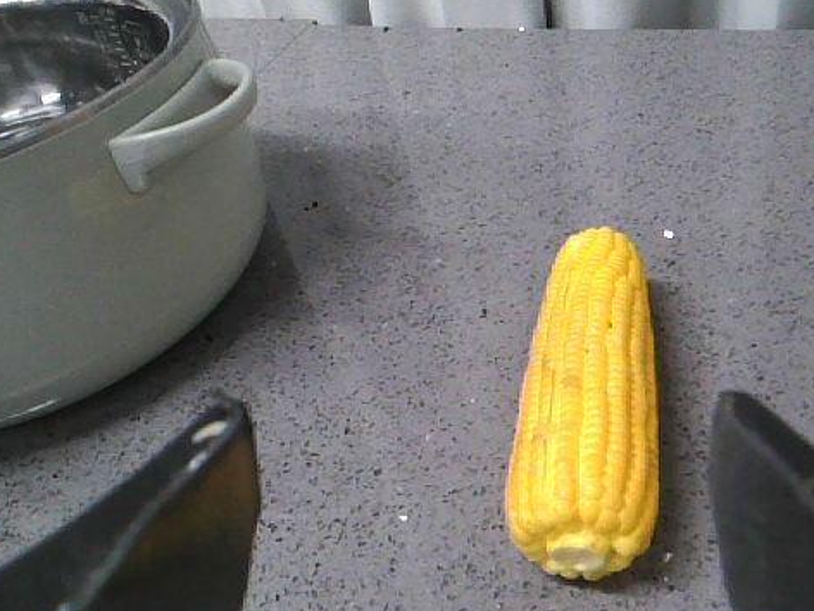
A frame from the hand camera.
How close are the fingertips to the corn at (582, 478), distance-wise?
Options: 16 cm | 27 cm | 10 cm
Answer: 16 cm
